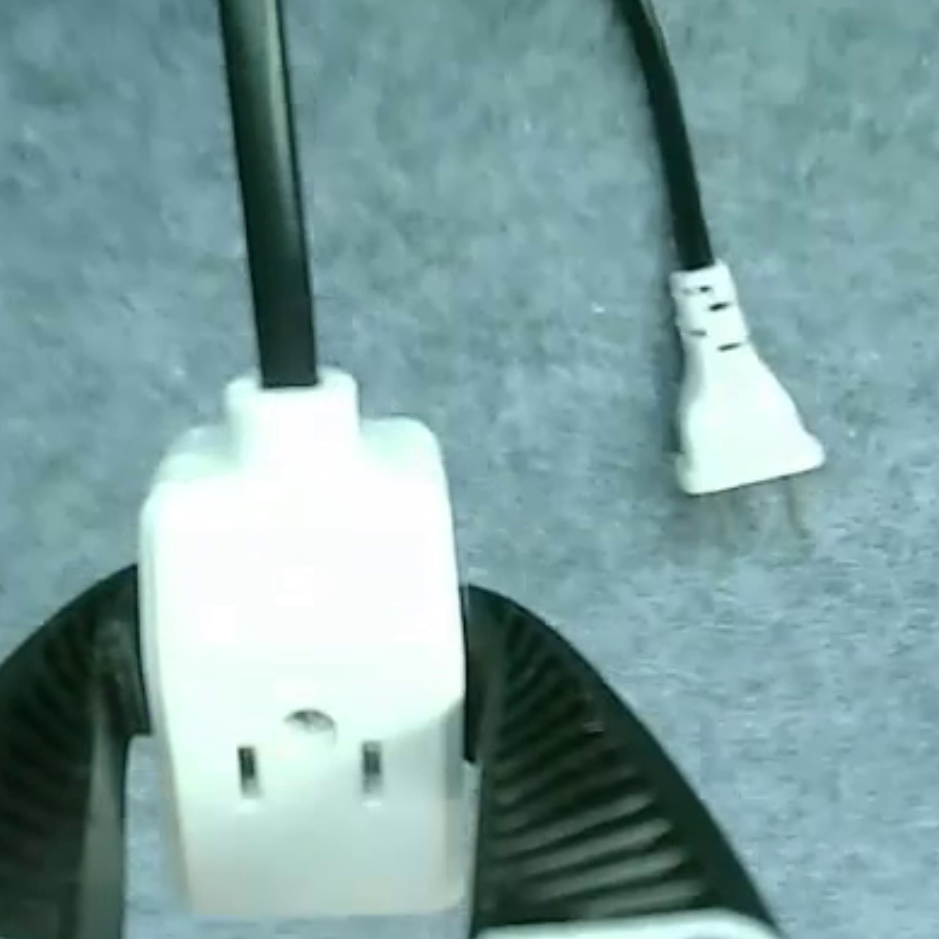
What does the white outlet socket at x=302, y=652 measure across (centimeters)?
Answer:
About 3.2 cm across.
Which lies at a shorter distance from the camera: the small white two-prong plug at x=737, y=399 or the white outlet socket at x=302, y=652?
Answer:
That's the white outlet socket.
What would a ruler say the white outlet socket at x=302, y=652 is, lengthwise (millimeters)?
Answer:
Estimated 58 mm.
